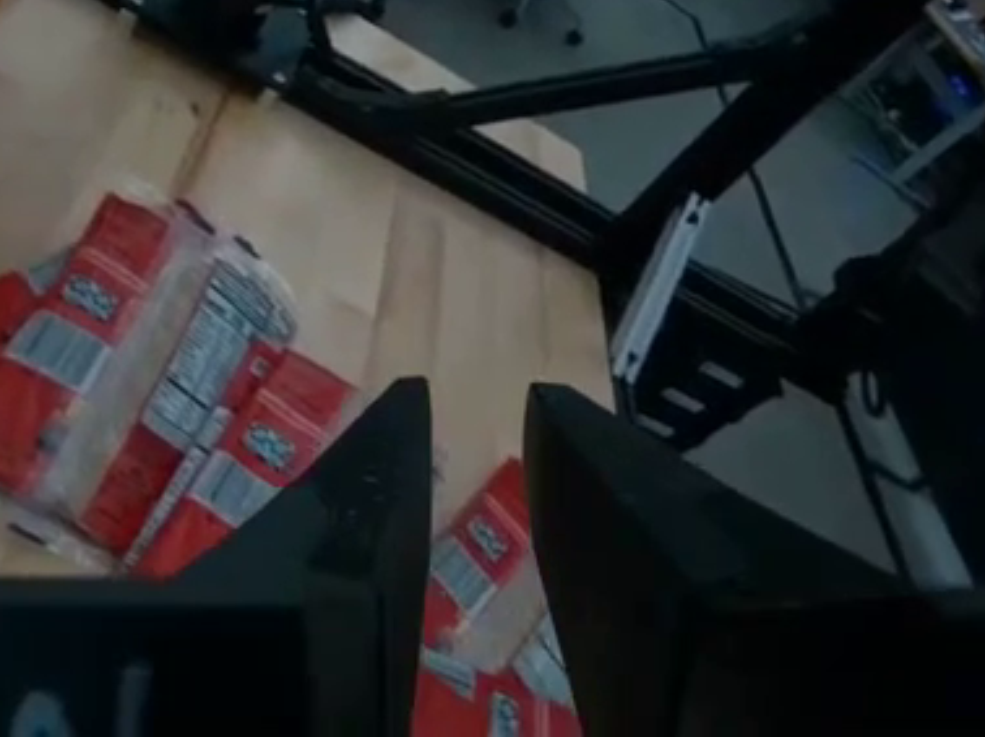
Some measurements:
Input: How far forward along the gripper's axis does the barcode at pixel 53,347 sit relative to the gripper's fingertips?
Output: The forward distance from the fingertips along the gripper's pointing direction to the barcode at pixel 53,347 is 23.1 cm.
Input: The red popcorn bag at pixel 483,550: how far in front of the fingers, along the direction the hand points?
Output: Along the tool axis, the red popcorn bag at pixel 483,550 sits beyond the tool tip by 26.4 cm.
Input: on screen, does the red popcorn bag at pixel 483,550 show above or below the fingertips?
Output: The red popcorn bag at pixel 483,550 appears below the fingertips in the image.
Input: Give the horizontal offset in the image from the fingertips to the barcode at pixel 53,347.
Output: To line the gripper up with the barcode at pixel 53,347, it needs to move 16.3 cm left.
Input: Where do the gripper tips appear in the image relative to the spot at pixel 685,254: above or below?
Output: In the image, the gripper tips are below the spot at pixel 685,254.
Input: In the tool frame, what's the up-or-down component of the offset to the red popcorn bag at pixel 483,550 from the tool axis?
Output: Looking through the wrist camera, the vertical separation between the gripper's forward line and the red popcorn bag at pixel 483,550 is 22.6 cm down.
